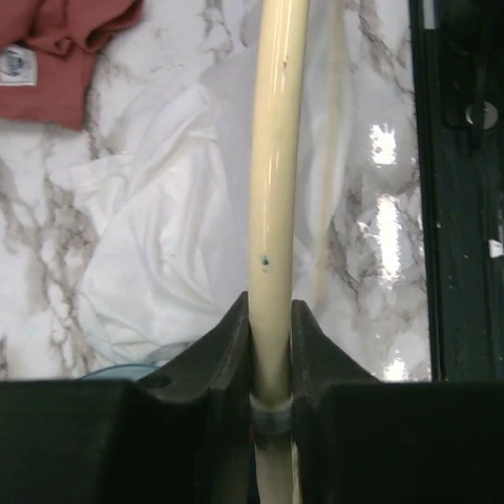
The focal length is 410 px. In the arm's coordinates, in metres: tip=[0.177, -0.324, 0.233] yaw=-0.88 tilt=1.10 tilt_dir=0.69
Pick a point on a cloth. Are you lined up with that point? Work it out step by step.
Cloth: at (64, 34)
Spot straight below the gripper: (279, 308)
Gap right in the picture ≈ -0.222 m
Gap up in the picture ≈ 0.290 m
Picture right, in the arm's axes = (cos(yaw), sin(yaw)) = (cos(-0.88), sin(-0.88)) = (0.637, -0.771)
Picture up, in the arm's axes = (-sin(yaw), cos(yaw)) = (0.771, 0.637)
Move = gap right × picture right + gap up × picture up = -0.222 × (0.637, -0.771) + 0.290 × (0.771, 0.637) = (0.082, 0.356) m
Goal = tip + move = (0.177, -0.324) + (0.082, 0.356) = (0.259, 0.032) m
Length of the move = √(0.082² + 0.356²) = 0.365 m
Lined up (within 0.02 m)? 0.365 ≥ 0.02, so no
